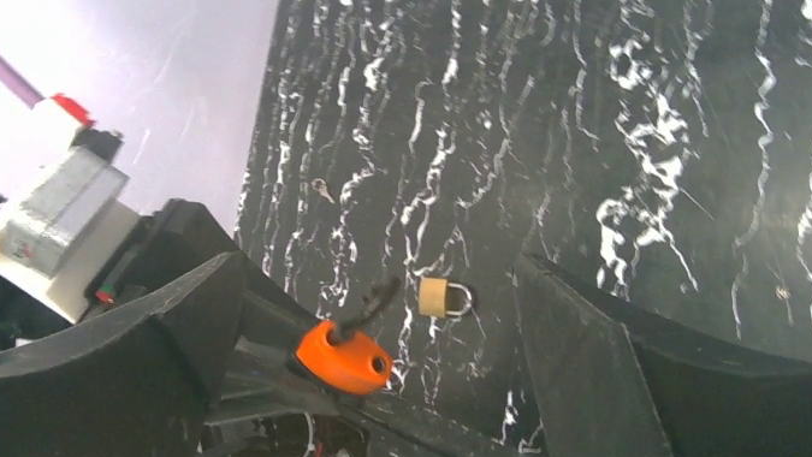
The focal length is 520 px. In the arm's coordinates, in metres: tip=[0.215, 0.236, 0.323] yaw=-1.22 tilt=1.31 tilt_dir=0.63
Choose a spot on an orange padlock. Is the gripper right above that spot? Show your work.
Orange padlock: pixel (345, 358)
Where the gripper would land: (699, 320)
Error right in the image ≈ -0.090 m
Error up in the image ≈ -0.025 m
Image right, in the arm's axes = (cos(yaw), sin(yaw)) = (cos(-1.22), sin(-1.22)) = (0.344, -0.939)
Image up, in the arm's axes = (-sin(yaw), cos(yaw)) = (0.939, 0.344)
Move = error right × image right + error up × image up = -0.090 × (0.344, -0.939) + (-0.025) × (0.939, 0.344) = (-0.054, 0.076) m
Goal = tip + move = (0.215, 0.236) + (-0.054, 0.076) = (0.161, 0.312) m
Length of the move = √((-0.054)² + 0.076²) = 0.093 m
Lined up (within 0.02 m)? 0.093 ≥ 0.02, so no
